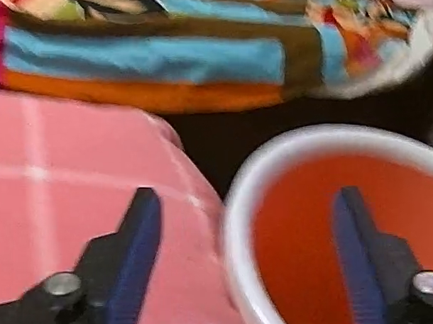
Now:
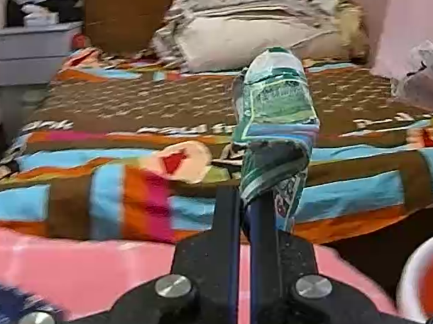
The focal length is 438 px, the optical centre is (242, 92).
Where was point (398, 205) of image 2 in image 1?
[275, 85]
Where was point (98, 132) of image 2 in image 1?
out of view
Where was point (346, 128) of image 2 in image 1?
out of view
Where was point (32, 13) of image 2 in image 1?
out of view
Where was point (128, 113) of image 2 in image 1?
out of view
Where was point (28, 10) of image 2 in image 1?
out of view
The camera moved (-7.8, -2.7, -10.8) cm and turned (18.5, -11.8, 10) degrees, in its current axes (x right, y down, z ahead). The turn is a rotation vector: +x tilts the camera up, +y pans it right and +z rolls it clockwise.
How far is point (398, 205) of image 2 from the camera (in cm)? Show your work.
In image 1: (275, 85)
Lens distortion: too large to triangulate
Estimated depth: about 69.9 cm
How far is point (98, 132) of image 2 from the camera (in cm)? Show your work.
In image 1: out of view, so can't triangulate
Estimated depth: about 103.8 cm
